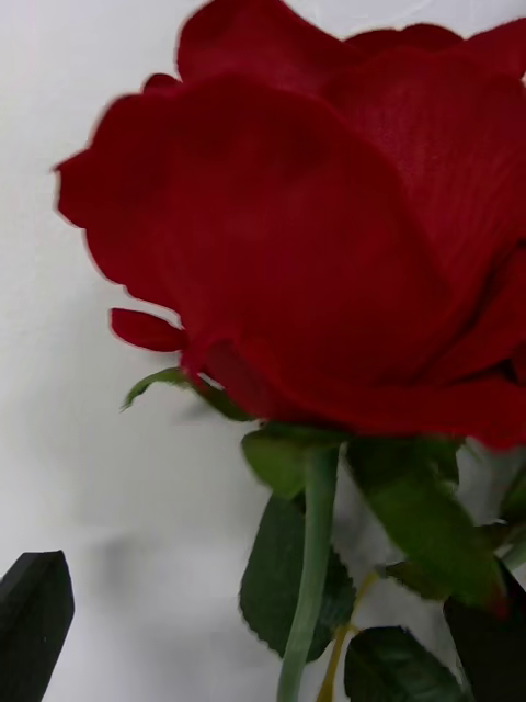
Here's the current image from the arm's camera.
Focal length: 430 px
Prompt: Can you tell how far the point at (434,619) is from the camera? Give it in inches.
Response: 5.1 in

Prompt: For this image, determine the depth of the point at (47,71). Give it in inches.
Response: 4.7 in

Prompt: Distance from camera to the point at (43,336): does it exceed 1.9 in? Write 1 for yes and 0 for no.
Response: 1

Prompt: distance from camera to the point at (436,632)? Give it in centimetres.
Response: 12.9 cm

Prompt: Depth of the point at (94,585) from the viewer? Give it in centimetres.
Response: 12.4 cm

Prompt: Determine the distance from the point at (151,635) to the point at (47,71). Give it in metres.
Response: 0.165 m

